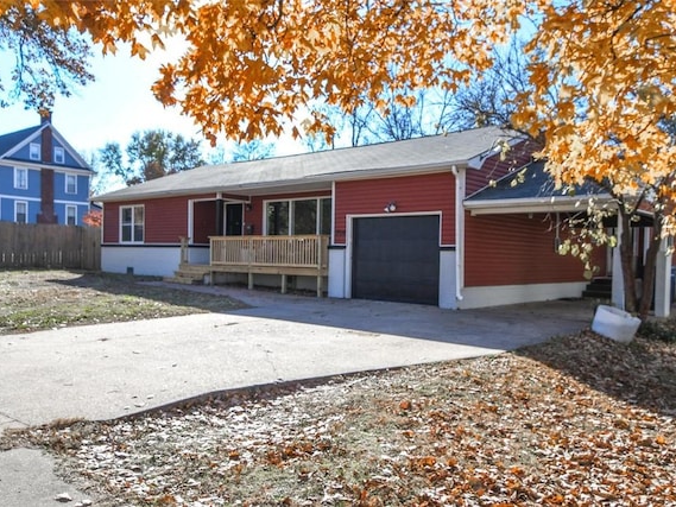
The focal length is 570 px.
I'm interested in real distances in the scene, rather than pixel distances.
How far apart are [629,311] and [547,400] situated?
5672mm

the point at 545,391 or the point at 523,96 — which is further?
the point at 545,391

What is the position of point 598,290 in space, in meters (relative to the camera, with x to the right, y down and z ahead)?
(7.97, 1.13, 17.38)

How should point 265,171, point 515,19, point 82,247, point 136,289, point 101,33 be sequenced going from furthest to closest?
point 82,247, point 265,171, point 136,289, point 515,19, point 101,33

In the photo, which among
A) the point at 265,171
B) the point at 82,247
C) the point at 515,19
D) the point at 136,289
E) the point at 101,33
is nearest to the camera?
the point at 101,33

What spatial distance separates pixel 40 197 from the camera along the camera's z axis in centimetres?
3694

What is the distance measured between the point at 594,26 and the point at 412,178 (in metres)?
8.97

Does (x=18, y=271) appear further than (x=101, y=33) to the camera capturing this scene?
Yes

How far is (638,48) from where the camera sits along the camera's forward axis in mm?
3900

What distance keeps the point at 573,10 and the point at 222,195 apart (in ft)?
46.5

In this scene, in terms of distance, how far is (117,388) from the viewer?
5.36 meters

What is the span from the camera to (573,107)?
160 inches

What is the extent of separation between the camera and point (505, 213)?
1225cm

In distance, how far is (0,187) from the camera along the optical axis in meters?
35.0

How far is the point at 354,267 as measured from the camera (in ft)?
46.8

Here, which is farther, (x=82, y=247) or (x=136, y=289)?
(x=82, y=247)

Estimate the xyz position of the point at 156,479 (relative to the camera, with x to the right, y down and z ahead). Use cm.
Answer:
(-110, 137, 351)

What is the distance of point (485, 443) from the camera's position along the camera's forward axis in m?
4.21

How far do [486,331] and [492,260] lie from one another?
173 inches

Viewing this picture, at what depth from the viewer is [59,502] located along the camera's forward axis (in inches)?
123

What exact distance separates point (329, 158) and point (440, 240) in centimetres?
664

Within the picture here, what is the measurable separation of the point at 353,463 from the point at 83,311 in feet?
27.1

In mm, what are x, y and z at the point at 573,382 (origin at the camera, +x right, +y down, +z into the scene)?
(2652, 1460, 6406)
